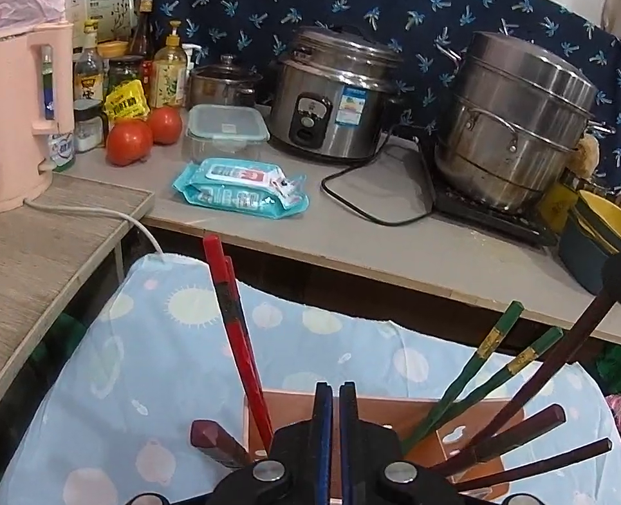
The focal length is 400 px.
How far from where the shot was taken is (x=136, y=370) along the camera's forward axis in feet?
1.129

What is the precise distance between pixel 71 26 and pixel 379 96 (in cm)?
56.7

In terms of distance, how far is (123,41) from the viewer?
2.765 ft

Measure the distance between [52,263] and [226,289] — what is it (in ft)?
1.087

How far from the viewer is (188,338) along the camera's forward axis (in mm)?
394

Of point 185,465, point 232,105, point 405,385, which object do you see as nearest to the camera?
point 185,465

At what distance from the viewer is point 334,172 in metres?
0.783

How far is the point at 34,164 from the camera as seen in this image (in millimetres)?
451

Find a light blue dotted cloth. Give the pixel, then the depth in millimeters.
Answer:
(129, 387), 327 millimeters

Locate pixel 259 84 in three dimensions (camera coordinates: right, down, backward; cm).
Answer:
(-13.9, -44.5, -97.4)

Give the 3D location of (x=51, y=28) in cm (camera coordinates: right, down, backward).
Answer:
(-32.1, -28.3, -35.3)

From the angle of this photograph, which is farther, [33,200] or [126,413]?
[33,200]

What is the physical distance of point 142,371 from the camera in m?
0.345

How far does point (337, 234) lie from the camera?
59.5 cm

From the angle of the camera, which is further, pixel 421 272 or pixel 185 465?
pixel 421 272

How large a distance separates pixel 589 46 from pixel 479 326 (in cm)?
84.9

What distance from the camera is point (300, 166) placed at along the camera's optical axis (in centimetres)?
76.9

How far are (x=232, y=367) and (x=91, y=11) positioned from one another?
884 mm
